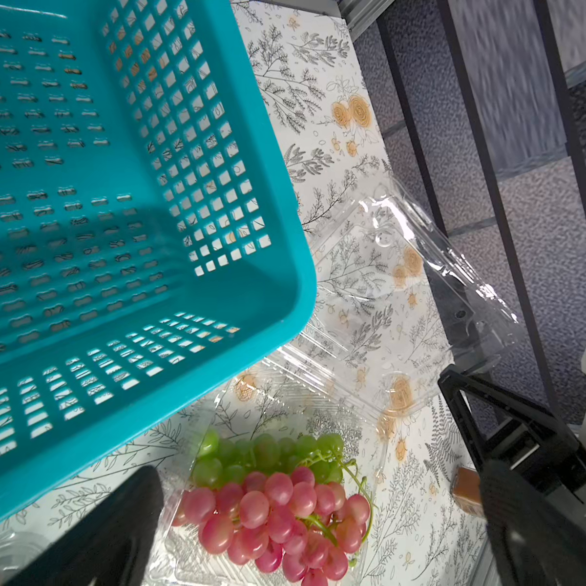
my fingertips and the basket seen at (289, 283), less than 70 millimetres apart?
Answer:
nope
